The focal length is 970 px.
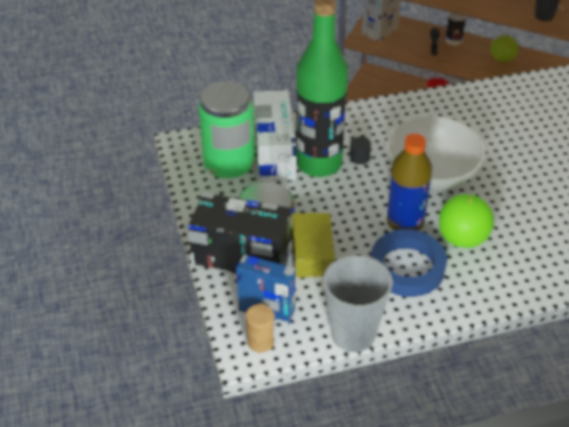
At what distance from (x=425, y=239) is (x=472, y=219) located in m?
0.075

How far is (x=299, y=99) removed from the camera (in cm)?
144.8

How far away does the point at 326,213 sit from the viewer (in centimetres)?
142.2

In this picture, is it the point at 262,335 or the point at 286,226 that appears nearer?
the point at 262,335

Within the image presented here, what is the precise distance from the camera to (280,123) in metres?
1.513

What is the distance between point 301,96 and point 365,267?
0.308 m

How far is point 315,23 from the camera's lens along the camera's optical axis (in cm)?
136.4

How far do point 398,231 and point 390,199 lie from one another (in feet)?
0.159

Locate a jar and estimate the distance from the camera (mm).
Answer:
[227,130], 1452 mm

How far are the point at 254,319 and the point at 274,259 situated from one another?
0.392 feet

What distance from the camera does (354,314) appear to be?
3.987 ft

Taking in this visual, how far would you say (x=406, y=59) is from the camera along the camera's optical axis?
2.812 meters

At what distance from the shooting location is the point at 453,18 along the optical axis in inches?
110.49

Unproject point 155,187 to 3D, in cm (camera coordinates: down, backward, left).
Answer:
(-7.2, -273.8, 36.0)

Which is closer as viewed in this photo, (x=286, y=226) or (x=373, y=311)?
(x=373, y=311)

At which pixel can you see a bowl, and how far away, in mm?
(441, 147), 1565 mm

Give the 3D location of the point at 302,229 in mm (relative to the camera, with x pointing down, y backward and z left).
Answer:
(23, -1399, -27)

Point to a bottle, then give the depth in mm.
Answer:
(409,186), 1375 mm

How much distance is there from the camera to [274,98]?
1558 millimetres
